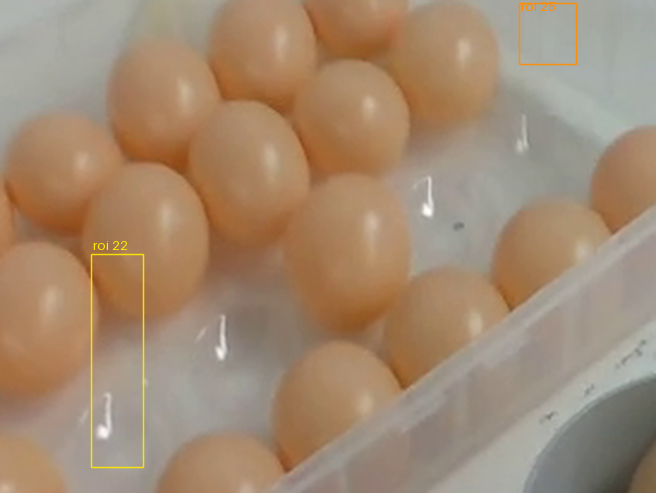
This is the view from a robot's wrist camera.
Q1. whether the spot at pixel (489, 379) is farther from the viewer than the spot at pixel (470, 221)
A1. no

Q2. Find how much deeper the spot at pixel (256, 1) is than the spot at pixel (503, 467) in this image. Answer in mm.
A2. 103 mm

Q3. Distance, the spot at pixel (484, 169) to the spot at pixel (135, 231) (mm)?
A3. 141 mm

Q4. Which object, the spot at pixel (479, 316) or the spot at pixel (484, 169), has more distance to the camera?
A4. the spot at pixel (484, 169)

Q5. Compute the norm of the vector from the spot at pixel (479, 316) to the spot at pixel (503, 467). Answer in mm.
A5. 53 mm

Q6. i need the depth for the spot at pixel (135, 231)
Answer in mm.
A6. 489 mm

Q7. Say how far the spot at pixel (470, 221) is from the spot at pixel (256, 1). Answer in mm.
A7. 118 mm

